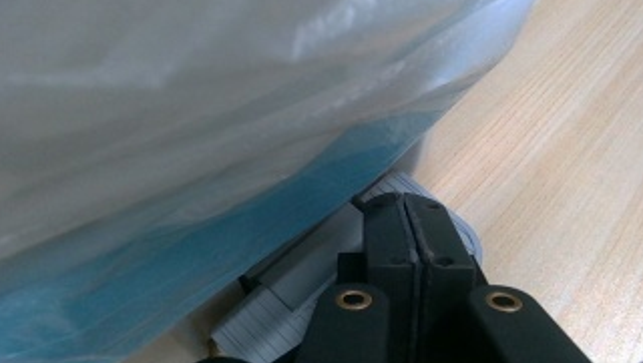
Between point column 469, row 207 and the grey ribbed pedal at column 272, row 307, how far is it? ~3.0 inches
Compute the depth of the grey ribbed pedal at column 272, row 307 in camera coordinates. Somewhere near 3.6 inches.
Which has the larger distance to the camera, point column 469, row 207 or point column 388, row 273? Point column 469, row 207 lies farther out.
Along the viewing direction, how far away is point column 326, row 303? Roughly 2.6 inches from the viewpoint.
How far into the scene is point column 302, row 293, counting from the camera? I'd say 3.7 inches.
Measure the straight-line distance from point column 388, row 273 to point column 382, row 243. Approximately 0.3 inches.
